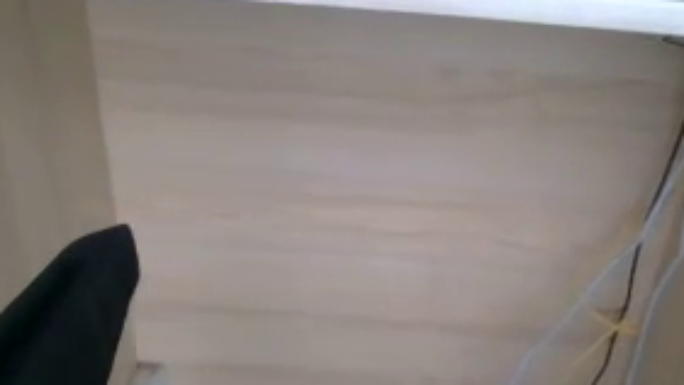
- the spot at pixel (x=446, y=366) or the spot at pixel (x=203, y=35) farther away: spot at pixel (x=446, y=366)
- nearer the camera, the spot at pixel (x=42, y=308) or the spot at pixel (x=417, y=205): spot at pixel (x=42, y=308)
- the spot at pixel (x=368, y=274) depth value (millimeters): 1058
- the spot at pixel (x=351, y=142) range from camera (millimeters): 957
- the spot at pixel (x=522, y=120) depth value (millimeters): 927
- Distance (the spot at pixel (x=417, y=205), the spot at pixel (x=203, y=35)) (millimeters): 329
